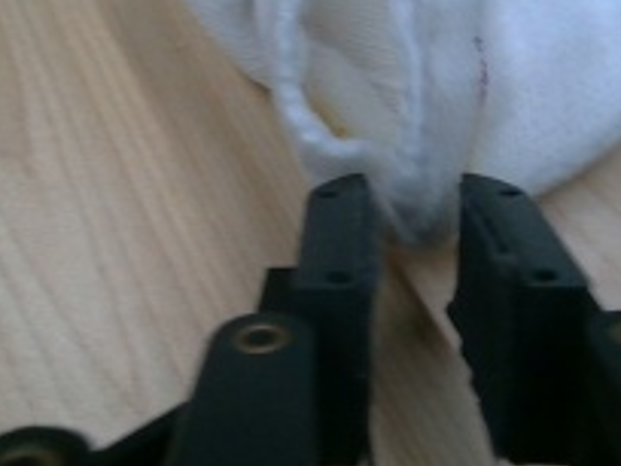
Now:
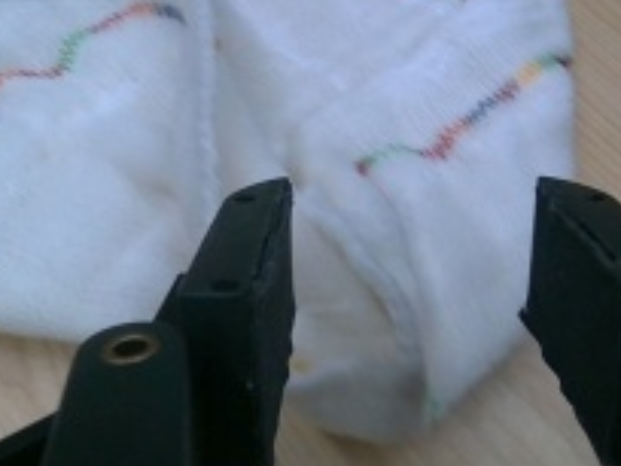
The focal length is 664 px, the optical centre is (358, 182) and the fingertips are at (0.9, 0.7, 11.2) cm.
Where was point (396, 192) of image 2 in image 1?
out of view
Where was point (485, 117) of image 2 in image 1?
out of view
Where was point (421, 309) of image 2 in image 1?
[470, 101]
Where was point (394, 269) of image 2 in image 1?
[446, 47]
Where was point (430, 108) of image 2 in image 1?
out of view
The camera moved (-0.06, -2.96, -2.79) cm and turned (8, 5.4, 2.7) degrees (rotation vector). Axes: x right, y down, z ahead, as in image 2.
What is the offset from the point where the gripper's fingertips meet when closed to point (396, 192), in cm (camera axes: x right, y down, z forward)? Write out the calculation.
Same point in image 1: out of view, so can't triangulate
Depth by eye: about 16.3 cm
Right of the camera = (x - centre x) * depth / focal length = (396 - 358) * 16.3 / 664 = 0.9 cm
Down from the camera = (y - centre y) * depth / focal length = (192 - 182) * 16.3 / 664 = 0.2 cm
Offset = (right, down, depth) - fingertips = (0.9, 0.2, 16.3) - (0.9, 0.7, 11.2) = (0.0, -0.5, 5.1) cm
Between the fingers? no
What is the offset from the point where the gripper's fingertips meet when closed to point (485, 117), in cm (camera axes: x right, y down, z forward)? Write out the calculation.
Same point in image 1: out of view, so can't triangulate
Depth by eye: about 17.6 cm
Right of the camera = (x - centre x) * depth / focal length = (485 - 358) * 17.6 / 664 = 3.4 cm
Down from the camera = (y - centre y) * depth / focal length = (117 - 182) * 17.6 / 664 = -1.7 cm
Offset = (right, down, depth) - fingertips = (3.4, -1.7, 17.6) - (0.9, 0.7, 11.2) = (2.5, -2.4, 6.4) cm
Between the fingers? no
